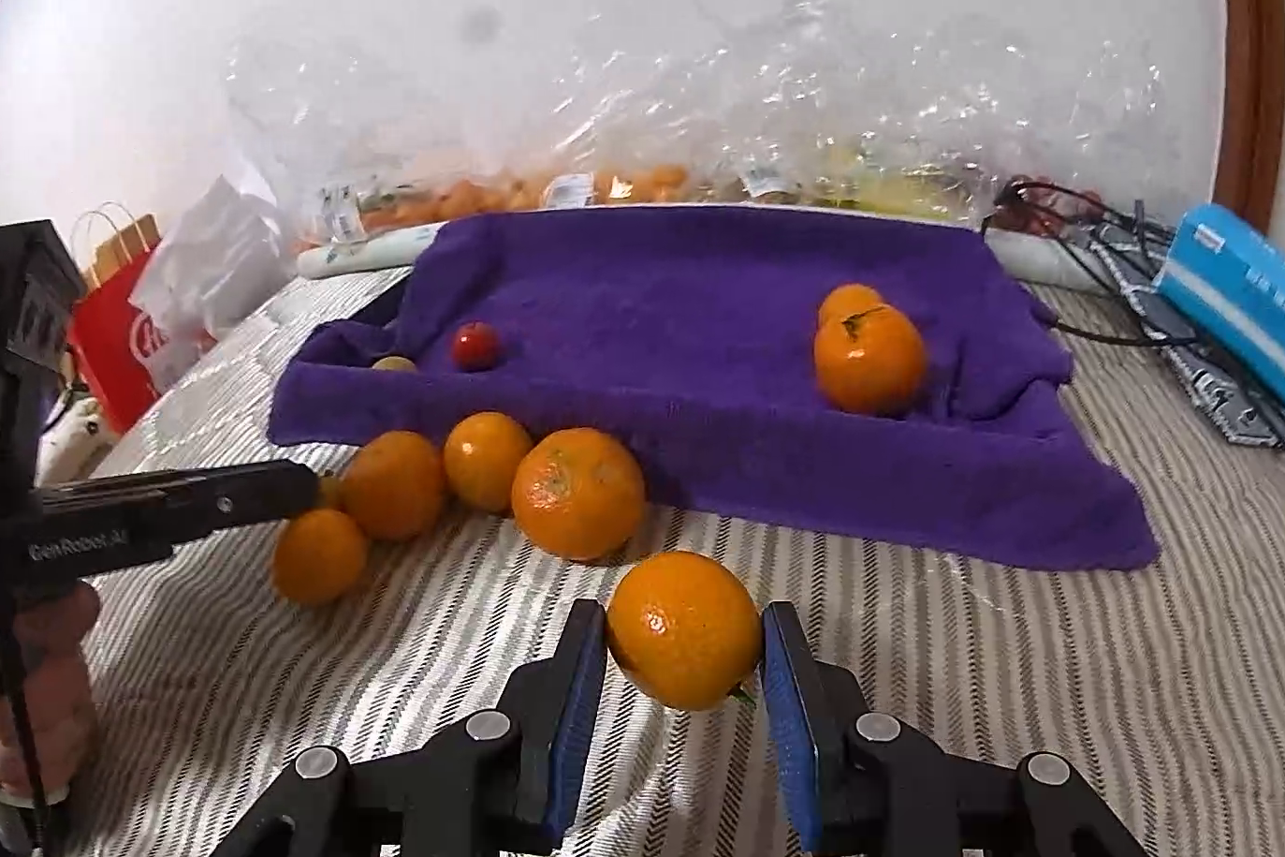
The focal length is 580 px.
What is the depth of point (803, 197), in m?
0.350
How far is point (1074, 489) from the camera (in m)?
0.147
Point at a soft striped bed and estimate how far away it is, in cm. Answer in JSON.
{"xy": [1094, 724], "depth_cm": 11.8}
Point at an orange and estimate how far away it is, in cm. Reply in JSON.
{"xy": [684, 630], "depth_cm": 10.3}
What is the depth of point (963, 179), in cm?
28.8
